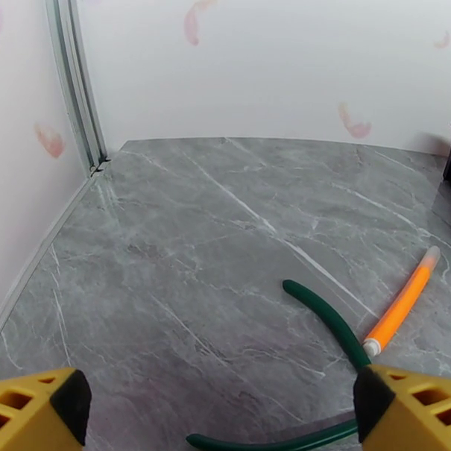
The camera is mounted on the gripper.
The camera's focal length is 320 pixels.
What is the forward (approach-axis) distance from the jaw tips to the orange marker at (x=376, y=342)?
71 millimetres
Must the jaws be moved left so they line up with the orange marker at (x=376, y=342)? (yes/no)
no
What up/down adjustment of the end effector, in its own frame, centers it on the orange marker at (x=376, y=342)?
down: 66 millimetres
